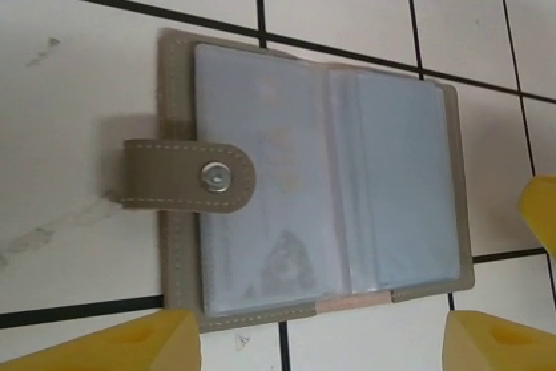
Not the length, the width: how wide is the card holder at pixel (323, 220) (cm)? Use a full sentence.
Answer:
The card holder at pixel (323, 220) measures 9.9cm across.
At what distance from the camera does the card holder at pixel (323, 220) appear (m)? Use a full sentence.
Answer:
The card holder at pixel (323, 220) lies at roughly 0.204m from the camera.
